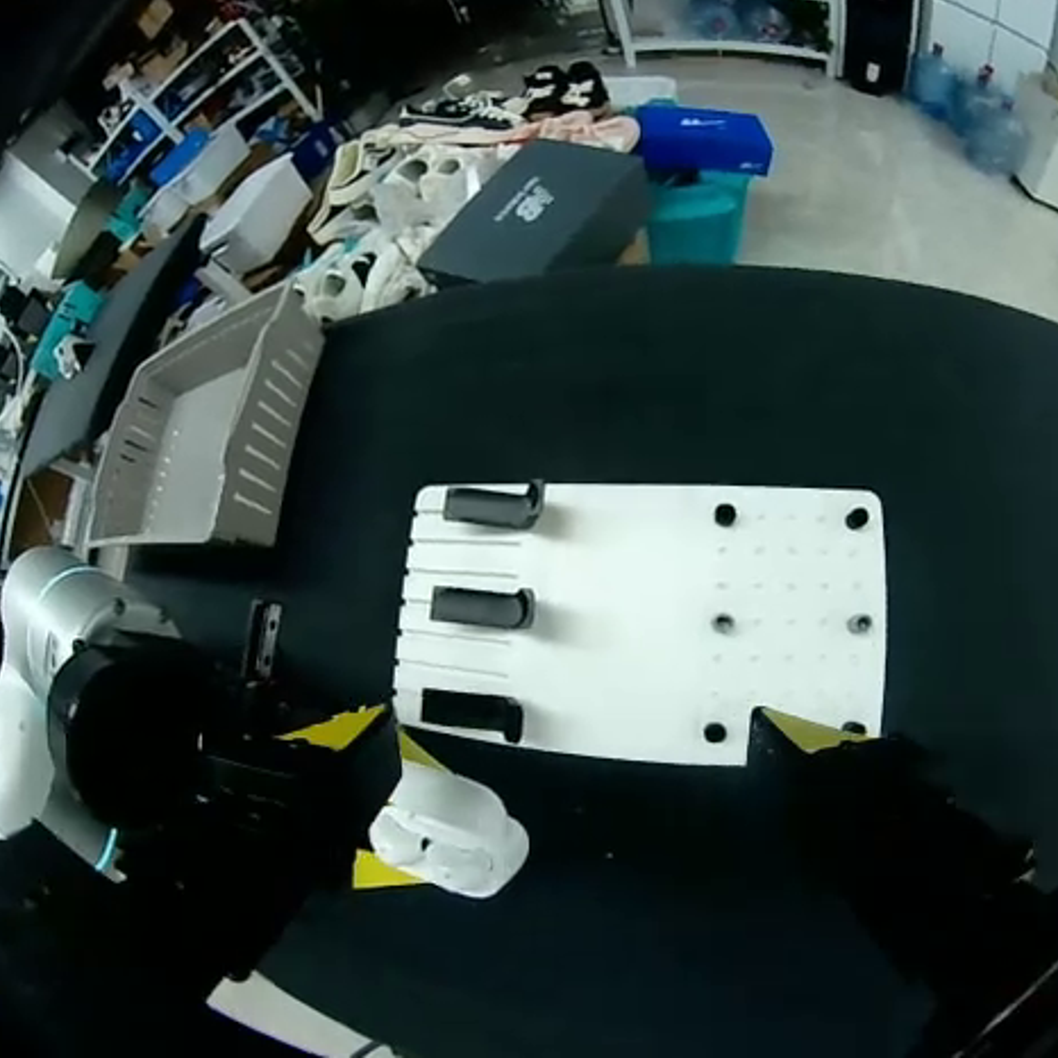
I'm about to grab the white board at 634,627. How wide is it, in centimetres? About 16.1 cm across.
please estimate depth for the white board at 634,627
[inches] Close to 10.4 in.
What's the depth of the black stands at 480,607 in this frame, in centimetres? That's 25.9 cm.
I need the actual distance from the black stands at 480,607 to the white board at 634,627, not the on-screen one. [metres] It comes to 0.087 m.
